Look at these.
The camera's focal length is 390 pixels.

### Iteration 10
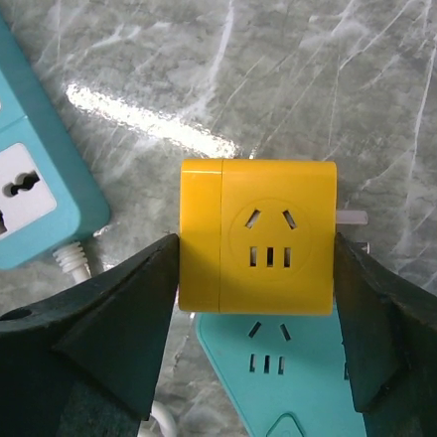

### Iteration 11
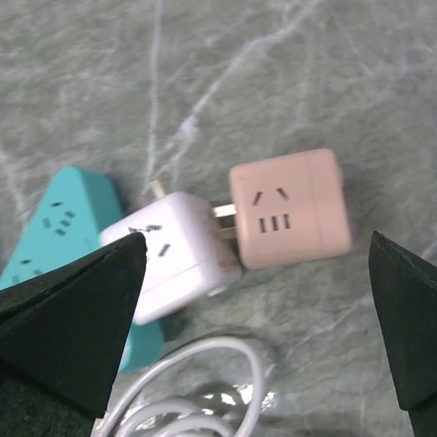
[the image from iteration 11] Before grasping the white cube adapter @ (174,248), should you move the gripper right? no
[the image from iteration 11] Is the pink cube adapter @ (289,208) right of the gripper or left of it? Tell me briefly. Right, judging by the image.
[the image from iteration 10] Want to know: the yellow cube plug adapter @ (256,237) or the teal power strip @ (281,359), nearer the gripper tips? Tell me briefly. the yellow cube plug adapter
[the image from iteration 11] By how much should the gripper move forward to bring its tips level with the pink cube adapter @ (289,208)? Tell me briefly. Close to 4 centimetres.
